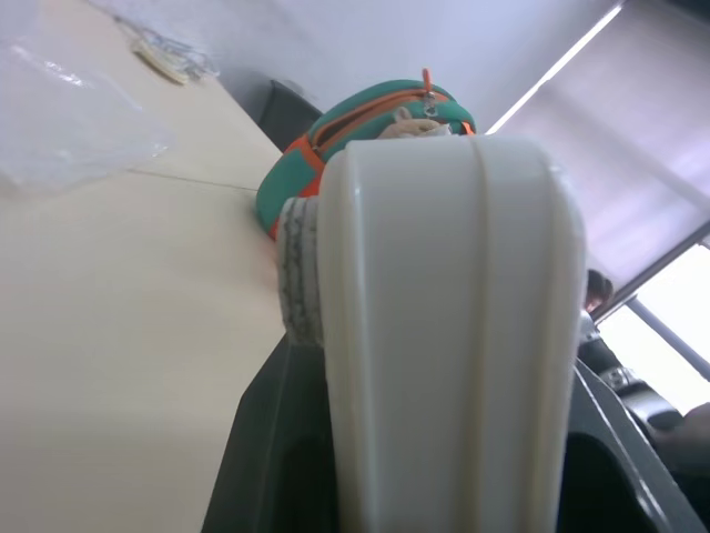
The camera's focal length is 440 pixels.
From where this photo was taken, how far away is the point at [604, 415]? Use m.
Around 0.068 meters.
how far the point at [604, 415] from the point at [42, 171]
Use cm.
approx 30.0 centimeters
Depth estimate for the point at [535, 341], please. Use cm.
That's 6.0 centimeters.
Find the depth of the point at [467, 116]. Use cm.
37.9 centimeters or so.
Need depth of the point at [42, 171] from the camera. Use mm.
Somewhere near 253 millimeters.
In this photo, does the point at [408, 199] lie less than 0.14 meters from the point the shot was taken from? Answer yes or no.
yes
